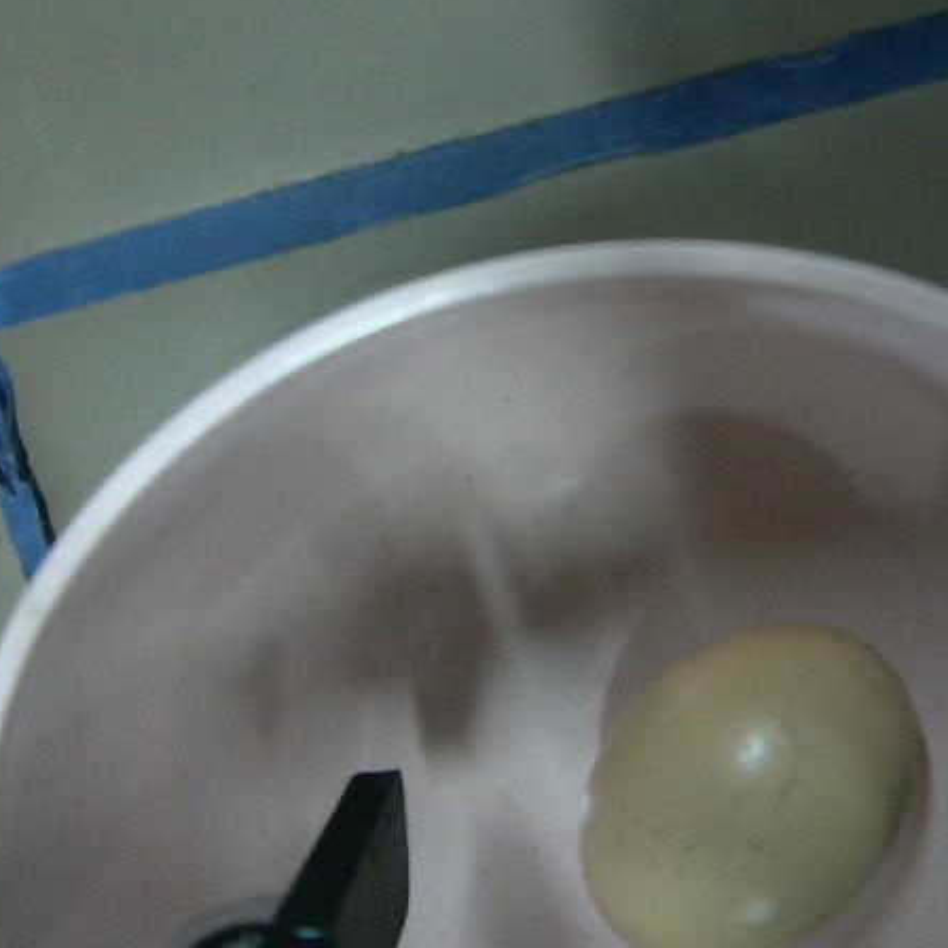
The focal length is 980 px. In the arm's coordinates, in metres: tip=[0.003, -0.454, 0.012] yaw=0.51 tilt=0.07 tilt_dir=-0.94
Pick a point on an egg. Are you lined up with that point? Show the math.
Egg: pixel (750, 788)
Spot straight below the gripper: (693, 794)
Offset right in the image ≈ 0.005 m
Offset up in the image ≈ 0.015 m
Image right, in the arm's axes = (cos(yaw), sin(yaw)) = (cos(0.51), sin(0.51)) = (0.873, 0.488)
Image up, in the arm's axes = (-sin(yaw), cos(yaw)) = (-0.488, 0.873)
Move = offset right * image right + offset up * image up = 0.005 * (0.873, 0.488) + 0.015 * (-0.488, 0.873) = (-0.003, 0.016) m
New position = tip + move = (0.003, -0.454) + (-0.003, 0.016) = (0.000, -0.438) m
Distance to move = sqrt((-0.003)^2 + 0.016^2) = 0.016 m
Lined up (within 0.02 m)? 0.016 < 0.02, so yes
